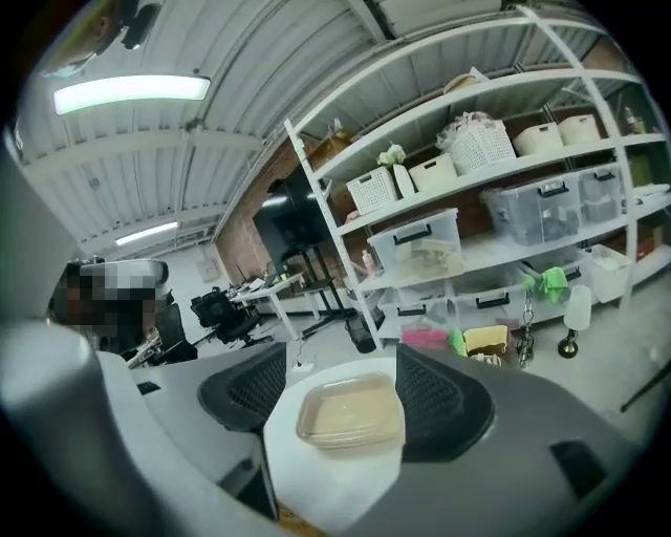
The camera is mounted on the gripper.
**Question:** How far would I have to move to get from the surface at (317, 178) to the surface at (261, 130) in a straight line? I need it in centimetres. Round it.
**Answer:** 177 centimetres

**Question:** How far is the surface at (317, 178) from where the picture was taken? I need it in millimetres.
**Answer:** 996 millimetres

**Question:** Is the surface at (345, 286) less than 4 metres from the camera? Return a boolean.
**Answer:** True

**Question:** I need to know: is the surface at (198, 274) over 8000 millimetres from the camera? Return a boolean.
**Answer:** False

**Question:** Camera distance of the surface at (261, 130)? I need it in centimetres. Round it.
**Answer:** 170 centimetres

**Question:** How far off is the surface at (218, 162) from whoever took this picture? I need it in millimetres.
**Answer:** 1860 millimetres

